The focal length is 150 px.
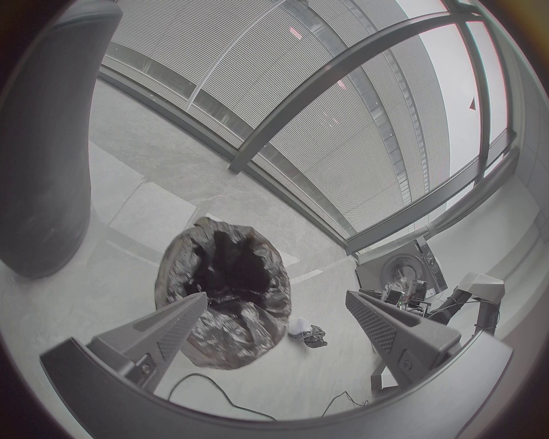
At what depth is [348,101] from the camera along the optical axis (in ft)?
1.931

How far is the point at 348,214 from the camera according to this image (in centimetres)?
124.9

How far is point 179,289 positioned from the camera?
0.145 meters

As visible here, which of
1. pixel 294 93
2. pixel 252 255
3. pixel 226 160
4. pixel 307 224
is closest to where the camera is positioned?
pixel 252 255

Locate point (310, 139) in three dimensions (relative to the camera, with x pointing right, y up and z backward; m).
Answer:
(0.196, 0.460, -0.768)

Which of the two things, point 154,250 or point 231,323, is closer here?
point 231,323

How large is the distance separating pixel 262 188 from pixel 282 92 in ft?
1.798

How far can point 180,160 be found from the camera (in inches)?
21.27

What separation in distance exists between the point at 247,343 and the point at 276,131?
742 millimetres

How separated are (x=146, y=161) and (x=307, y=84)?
0.708m

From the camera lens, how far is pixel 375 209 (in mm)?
1193

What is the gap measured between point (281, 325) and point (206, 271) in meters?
0.160

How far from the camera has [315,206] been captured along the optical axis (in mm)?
1172

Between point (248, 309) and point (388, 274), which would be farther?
point (388, 274)

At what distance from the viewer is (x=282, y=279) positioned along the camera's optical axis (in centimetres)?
27.3

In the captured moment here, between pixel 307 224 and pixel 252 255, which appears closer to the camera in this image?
pixel 252 255

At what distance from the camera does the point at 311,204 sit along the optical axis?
1155 mm

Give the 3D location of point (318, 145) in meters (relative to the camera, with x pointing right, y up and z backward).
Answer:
(0.250, 0.436, -0.796)

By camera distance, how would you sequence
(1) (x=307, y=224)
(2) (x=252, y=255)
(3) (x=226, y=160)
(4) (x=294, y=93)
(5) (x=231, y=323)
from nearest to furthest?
(5) (x=231, y=323), (2) (x=252, y=255), (4) (x=294, y=93), (3) (x=226, y=160), (1) (x=307, y=224)

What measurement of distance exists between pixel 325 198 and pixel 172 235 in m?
1.025

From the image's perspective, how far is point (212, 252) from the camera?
22.3 centimetres

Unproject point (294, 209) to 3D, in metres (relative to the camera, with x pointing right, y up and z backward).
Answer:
(0.138, 0.079, -1.101)

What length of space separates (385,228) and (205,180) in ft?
5.124
